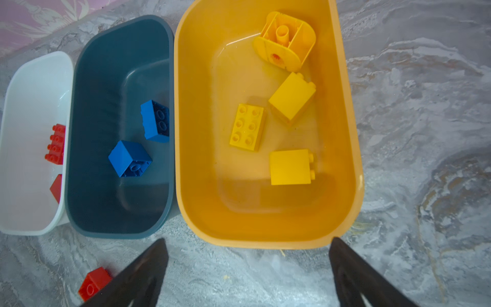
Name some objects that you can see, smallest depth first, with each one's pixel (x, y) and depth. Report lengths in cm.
- yellow toy brick: [291, 167], 17.2 cm
- yellow toy brick: [292, 97], 18.0 cm
- yellow toy brick: [285, 41], 18.3 cm
- yellow toy brick: [248, 127], 19.8 cm
- yellow plastic bin: [226, 195], 21.9 cm
- blue toy brick: [128, 159], 23.3 cm
- blue toy brick: [155, 116], 23.5 cm
- red toy brick: [95, 280], 24.4 cm
- dark blue plastic bin: [128, 65], 27.6 cm
- red toy brick: [55, 188], 29.4 cm
- red toy brick: [55, 155], 30.0 cm

